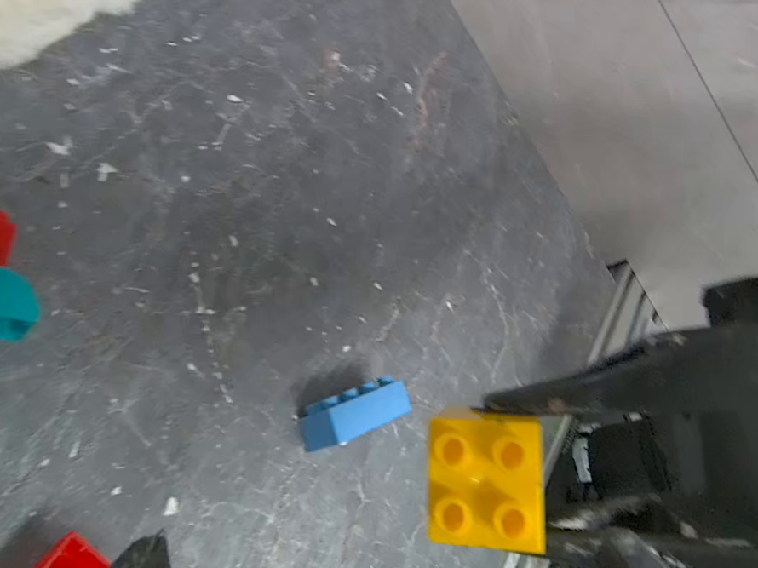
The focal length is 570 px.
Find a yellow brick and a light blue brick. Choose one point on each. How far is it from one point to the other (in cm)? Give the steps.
Yellow brick: pixel (485, 478), depth ~ 15.0 cm
Light blue brick: pixel (353, 412), depth ~ 33.0 cm
Difference across the image ~ 5.4 cm
Depth difference = 33.0 - 15.0 = 18.0 cm
Distance = sqrt(difference across the image**2 + depth difference**2) = sqrt(5.4**2 + 18.0**2) = 18.8 cm
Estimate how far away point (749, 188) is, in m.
0.651
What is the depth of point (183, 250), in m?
0.329
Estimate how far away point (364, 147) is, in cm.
47.3
